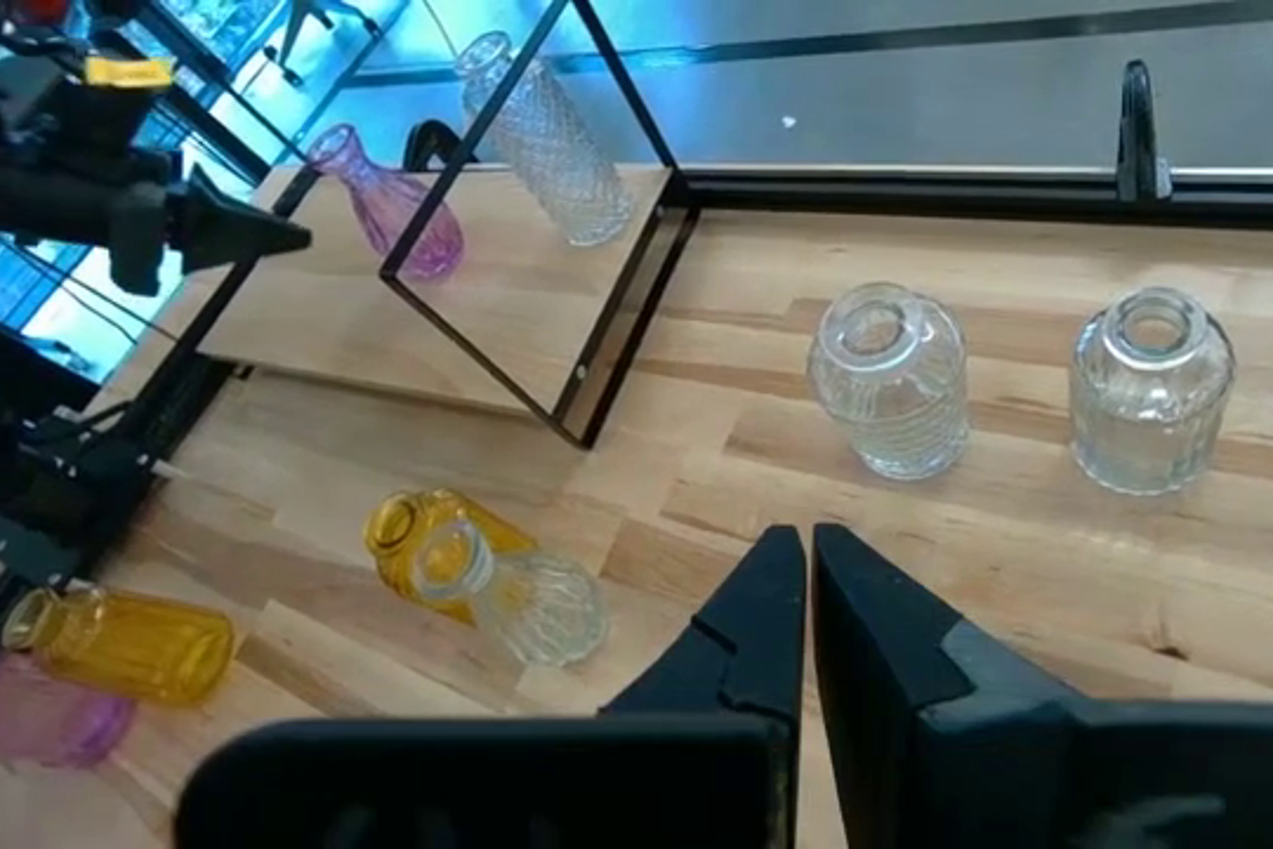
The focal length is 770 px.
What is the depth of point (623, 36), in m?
2.420
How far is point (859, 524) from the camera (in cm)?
39.7
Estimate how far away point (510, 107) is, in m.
0.427
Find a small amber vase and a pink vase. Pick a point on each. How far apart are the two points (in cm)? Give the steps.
Small amber vase: pixel (142, 647), depth ~ 46.9 cm
Pink vase: pixel (43, 720), depth ~ 48.0 cm
Gap in the image plane ~ 8.7 cm
Depth gap = 48.0 - 46.9 = 1.1 cm
Distance = sqrt(gap in the image plane**2 + depth gap**2) = sqrt(8.7**2 + 1.1**2) = 8.8 cm
